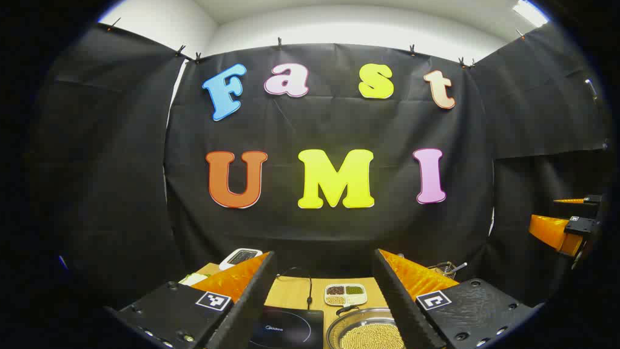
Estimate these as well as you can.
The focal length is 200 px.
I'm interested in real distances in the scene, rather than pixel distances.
Distance, point (378,228) to point (336,91)? A rough figure will do. Reply in plain English.
Around 73 centimeters, point to point.
Say the depth of point (378,228). A rough figure will do. Reply in plain English.
The camera is 79 centimeters from point (378,228).
How far is point (383,172) located from point (298,261)? A rough figure will do. Reply in plain English.
60 centimeters
Give the depth of point (383,172) relative to the camera. A rough figure will do. Reply in plain English.
That's 80 centimeters.
How far away from the viewer does point (298,261) sit? A rough figure will do. Reply in plain English.
Roughly 80 centimeters from the viewpoint.
At what distance from the camera does point (291,155) appear? A rough figure will do. Reply in plain English.
83 centimeters, roughly.
Depth reading at point (335,167)? A rough figure will do. Reply in plain English.
Somewhere near 82 centimeters.
Checking: how far is point (330,104) from my camera right now? A rough figure will do. Reply in plain English.
The depth is 82 centimeters.
